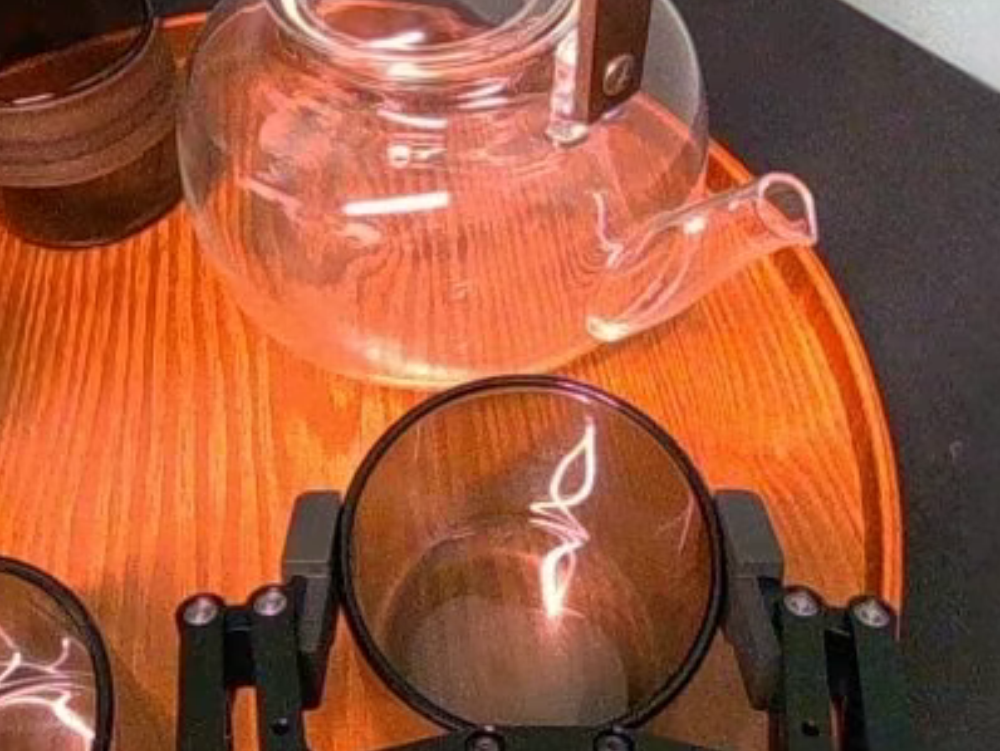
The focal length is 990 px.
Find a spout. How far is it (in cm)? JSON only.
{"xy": [707, 239], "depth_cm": 21.1}
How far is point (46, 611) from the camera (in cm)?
17.6
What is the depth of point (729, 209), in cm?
20.2
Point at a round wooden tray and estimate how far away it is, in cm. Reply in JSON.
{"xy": [149, 438], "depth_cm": 25.8}
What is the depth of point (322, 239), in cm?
23.4
